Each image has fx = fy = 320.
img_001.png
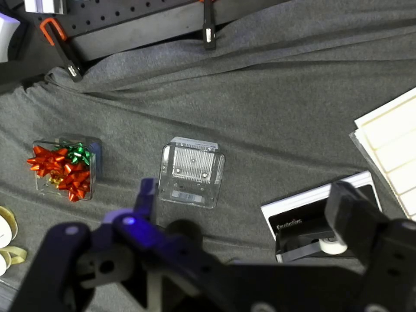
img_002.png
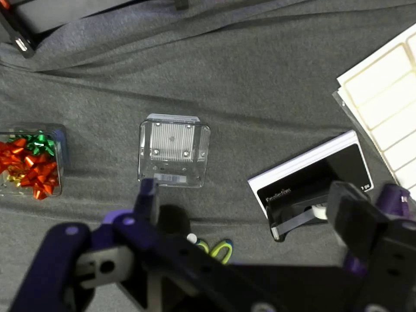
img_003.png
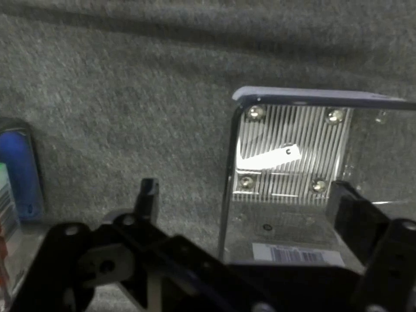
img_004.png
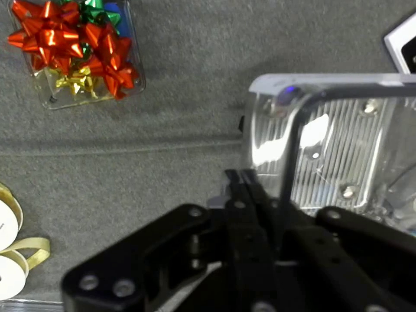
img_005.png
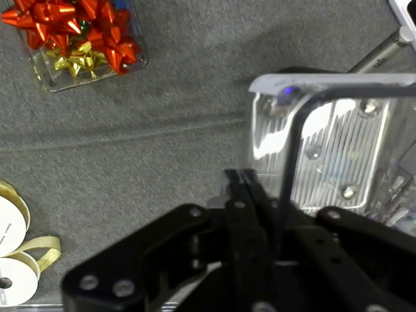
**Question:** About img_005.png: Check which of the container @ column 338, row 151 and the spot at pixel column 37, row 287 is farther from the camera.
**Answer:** spot at pixel column 37, row 287

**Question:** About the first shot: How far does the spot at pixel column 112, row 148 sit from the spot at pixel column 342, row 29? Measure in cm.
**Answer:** 42.9

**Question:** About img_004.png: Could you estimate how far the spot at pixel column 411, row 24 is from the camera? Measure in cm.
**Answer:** 41.2

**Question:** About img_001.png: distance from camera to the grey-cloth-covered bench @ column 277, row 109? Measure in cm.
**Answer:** 54.8

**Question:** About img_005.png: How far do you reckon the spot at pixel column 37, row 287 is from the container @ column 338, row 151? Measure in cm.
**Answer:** 45.1

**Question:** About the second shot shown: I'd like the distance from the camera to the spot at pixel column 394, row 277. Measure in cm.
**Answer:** 8.5

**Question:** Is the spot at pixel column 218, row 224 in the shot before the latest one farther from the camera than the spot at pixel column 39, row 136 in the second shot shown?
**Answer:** No.

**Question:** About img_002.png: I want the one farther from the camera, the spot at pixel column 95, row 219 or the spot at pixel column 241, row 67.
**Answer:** spot at pixel column 95, row 219

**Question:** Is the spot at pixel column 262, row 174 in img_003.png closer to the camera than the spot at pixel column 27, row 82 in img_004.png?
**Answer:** Yes.

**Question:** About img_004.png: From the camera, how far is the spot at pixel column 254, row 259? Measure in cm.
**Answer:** 8.9

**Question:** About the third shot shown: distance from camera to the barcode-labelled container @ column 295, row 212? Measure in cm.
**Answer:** 24.1

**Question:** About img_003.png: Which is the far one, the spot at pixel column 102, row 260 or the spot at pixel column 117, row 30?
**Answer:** spot at pixel column 117, row 30

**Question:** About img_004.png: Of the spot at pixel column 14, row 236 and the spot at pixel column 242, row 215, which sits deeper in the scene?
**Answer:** spot at pixel column 14, row 236

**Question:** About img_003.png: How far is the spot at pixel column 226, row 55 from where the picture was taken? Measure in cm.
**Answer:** 19.7

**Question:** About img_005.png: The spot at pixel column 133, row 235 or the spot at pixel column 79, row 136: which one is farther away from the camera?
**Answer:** spot at pixel column 79, row 136

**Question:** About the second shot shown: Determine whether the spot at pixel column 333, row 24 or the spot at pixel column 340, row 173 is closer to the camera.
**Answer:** spot at pixel column 333, row 24

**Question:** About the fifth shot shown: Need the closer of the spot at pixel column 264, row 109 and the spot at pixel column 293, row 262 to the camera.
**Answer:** spot at pixel column 293, row 262

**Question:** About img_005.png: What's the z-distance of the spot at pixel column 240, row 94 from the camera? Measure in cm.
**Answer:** 40.6

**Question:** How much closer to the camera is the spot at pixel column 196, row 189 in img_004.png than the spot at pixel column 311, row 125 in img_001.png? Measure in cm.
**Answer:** 10.5

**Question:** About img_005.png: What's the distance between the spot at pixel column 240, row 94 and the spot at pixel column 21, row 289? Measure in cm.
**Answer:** 39.5

